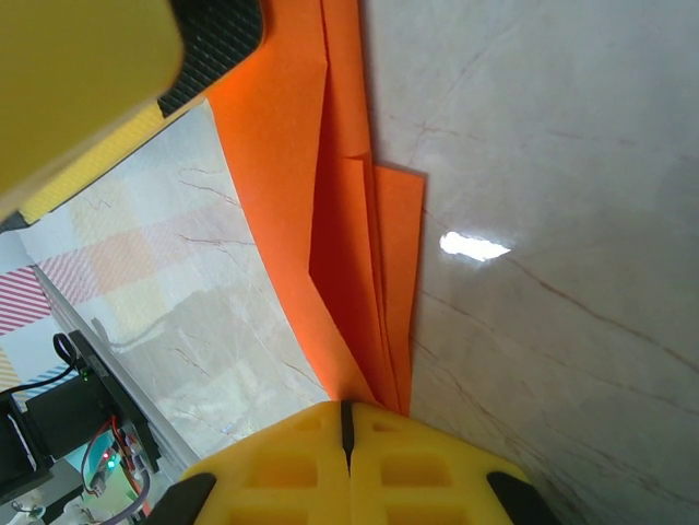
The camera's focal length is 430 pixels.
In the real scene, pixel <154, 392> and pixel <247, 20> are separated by 10.4 inches, point to point.
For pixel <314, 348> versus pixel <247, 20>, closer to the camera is pixel <247, 20>.
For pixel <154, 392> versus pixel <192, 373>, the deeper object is pixel <154, 392>.
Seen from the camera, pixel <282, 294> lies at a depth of 3.6 inches.
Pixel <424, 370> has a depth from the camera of 2.8 inches.
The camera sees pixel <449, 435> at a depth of 2.9 inches.
